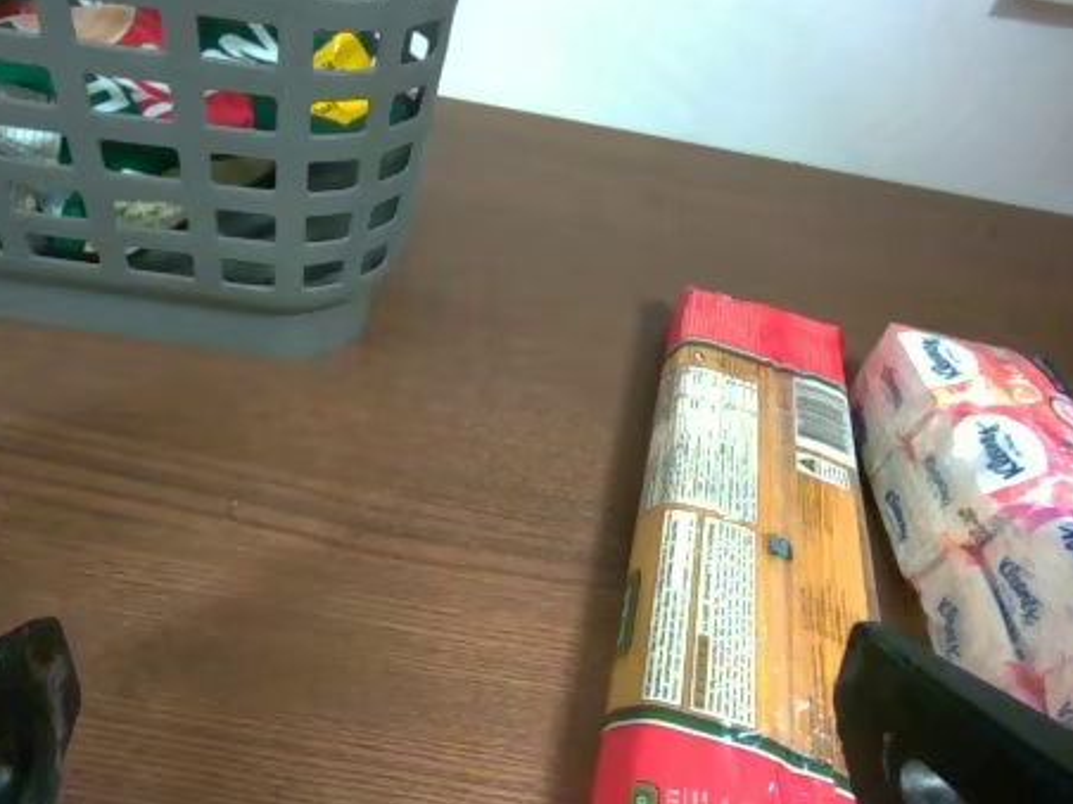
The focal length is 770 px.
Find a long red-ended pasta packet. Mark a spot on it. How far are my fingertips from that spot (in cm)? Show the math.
Where the fingertips would meet: pixel (456, 659), depth ≈ 9.5 cm
Long red-ended pasta packet: pixel (746, 601), depth ≈ 24.8 cm
Forward = object depth - fingertip depth = 24.8 - 9.5 = 15.3 cm
Right of the fingertips ≈ 9.3 cm
Down from the fingertips ≈ 3.8 cm
Distance = √(forward² + right² + down²) = √(15.3² + 9.3² + 3.8²) = 18.3 cm
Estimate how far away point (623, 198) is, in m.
0.508
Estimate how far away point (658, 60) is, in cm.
55.6
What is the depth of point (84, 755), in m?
0.213
